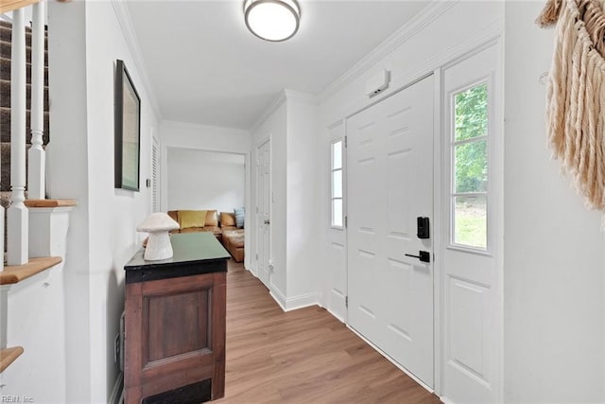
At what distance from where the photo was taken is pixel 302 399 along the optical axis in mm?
1450

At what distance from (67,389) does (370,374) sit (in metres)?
1.64

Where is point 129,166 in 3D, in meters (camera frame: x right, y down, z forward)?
(-1.16, -0.24, 1.61)

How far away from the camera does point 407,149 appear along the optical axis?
1648 millimetres

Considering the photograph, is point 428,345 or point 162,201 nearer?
point 428,345

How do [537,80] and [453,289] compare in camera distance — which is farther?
[453,289]

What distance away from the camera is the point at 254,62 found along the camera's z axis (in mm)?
2033

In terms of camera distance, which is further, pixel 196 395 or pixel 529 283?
pixel 196 395

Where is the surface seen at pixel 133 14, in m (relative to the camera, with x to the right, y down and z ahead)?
(-1.05, -1.17, 1.49)

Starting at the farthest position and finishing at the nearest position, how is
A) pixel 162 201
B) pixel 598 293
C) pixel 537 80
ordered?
pixel 162 201 → pixel 537 80 → pixel 598 293

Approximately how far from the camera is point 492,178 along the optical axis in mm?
1208

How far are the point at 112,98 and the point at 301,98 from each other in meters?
1.77

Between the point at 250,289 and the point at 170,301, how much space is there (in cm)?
201

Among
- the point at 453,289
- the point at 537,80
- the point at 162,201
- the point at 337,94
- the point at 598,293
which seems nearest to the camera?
the point at 598,293

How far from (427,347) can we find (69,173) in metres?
2.12

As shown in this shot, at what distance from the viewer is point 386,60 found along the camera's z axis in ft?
5.98

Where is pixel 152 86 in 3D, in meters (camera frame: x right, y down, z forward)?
(-1.55, -1.19, 2.47)

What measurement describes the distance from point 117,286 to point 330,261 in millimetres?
1821

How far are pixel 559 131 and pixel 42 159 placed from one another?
1.70m

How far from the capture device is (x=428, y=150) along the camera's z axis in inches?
59.4

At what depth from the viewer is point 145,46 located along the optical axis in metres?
1.81

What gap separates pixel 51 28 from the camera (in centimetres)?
98

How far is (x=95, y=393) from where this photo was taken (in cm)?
104
